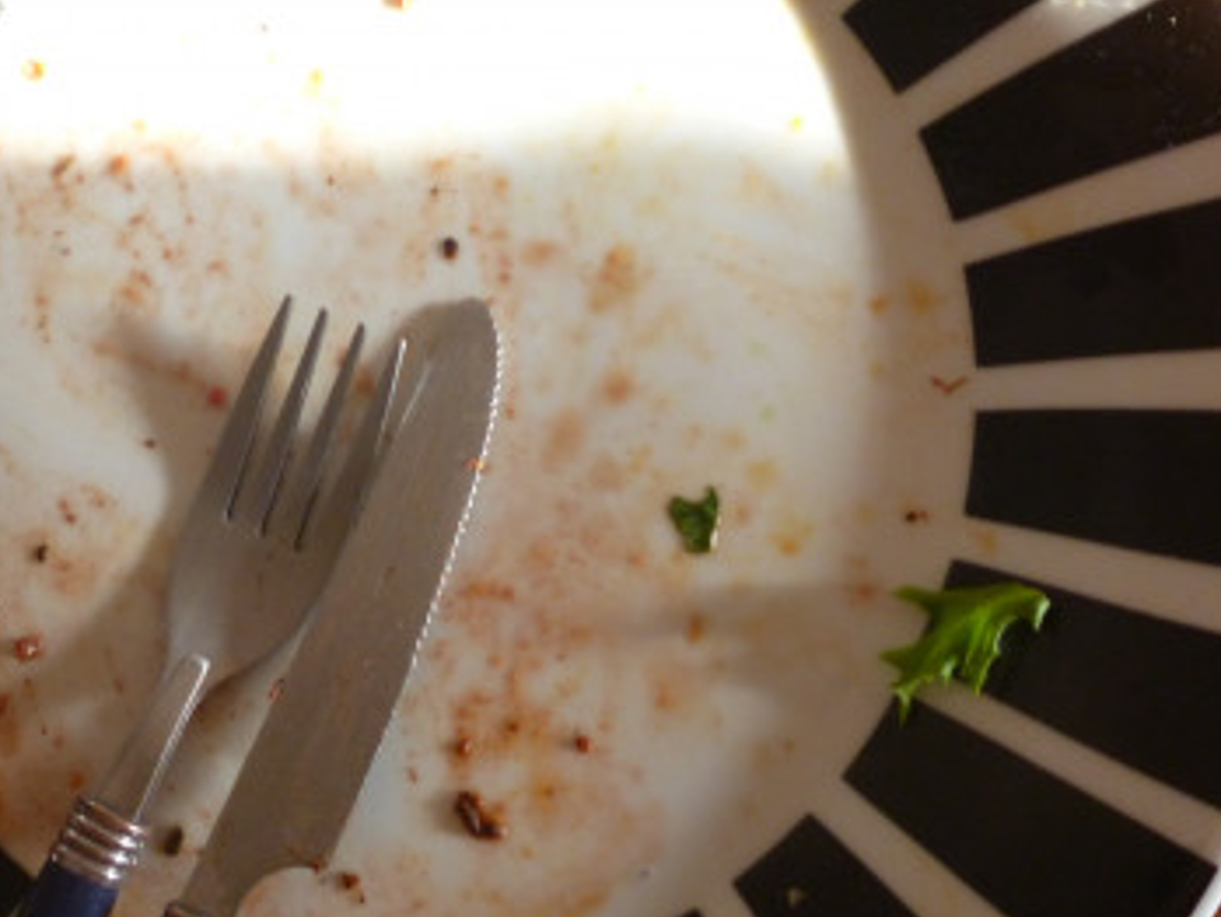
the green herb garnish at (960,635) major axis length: 3 cm
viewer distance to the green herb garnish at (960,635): 30 cm
